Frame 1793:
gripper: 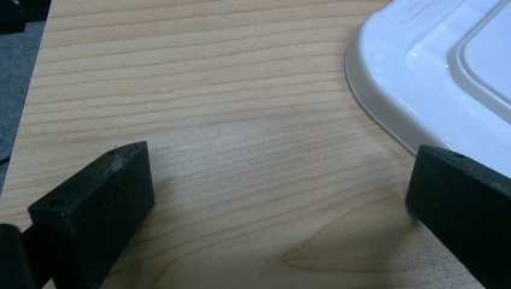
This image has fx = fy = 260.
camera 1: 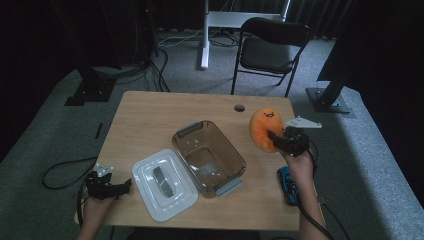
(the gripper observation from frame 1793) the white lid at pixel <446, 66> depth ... 115 millimetres
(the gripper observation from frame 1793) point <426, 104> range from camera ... 101 millimetres
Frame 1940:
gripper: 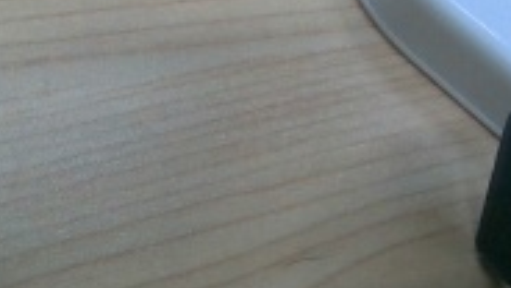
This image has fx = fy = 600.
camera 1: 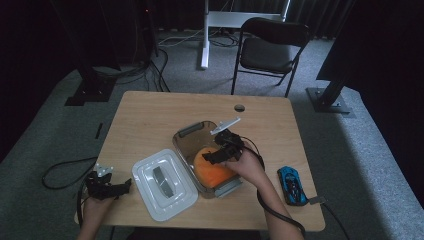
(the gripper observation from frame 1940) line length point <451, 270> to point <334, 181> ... 23 millimetres
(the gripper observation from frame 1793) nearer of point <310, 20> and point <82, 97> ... Point <82, 97>
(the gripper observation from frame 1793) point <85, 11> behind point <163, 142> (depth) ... 31 millimetres
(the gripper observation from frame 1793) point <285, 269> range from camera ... 89 millimetres
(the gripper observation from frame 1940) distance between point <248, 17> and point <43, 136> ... 45 millimetres
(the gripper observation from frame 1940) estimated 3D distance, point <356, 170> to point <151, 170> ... 35 millimetres
